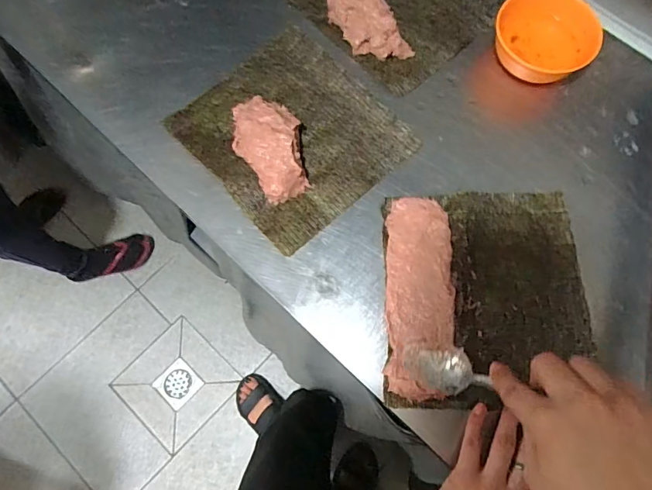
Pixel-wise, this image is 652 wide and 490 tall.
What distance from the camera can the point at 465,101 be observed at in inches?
19.20

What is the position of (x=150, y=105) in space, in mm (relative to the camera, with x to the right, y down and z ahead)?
(-184, -146, 472)

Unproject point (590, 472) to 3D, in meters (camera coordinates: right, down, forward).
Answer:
(0.134, 0.115, 0.229)

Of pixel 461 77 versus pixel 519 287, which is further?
pixel 461 77

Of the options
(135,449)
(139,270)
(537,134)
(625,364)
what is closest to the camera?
(625,364)

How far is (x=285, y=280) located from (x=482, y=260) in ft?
0.624

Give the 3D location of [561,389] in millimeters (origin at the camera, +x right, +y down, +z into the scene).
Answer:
(136, 83, 259)

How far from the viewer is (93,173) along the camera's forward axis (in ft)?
3.648

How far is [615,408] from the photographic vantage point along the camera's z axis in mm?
237

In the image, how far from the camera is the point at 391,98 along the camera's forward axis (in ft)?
1.596

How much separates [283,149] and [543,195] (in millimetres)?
266

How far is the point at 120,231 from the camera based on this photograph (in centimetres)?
127.7

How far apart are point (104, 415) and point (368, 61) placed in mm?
1137

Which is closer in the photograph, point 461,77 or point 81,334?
point 461,77

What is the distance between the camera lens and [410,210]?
1.449ft

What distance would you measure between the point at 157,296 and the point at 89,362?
24.4cm

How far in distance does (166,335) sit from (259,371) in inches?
10.97

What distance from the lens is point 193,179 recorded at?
445mm

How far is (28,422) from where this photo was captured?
1.180 m

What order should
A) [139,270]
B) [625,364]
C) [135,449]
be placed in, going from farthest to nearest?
[139,270], [135,449], [625,364]

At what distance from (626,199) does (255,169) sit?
37.6 cm

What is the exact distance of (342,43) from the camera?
19.76 inches

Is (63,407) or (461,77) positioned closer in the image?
(461,77)
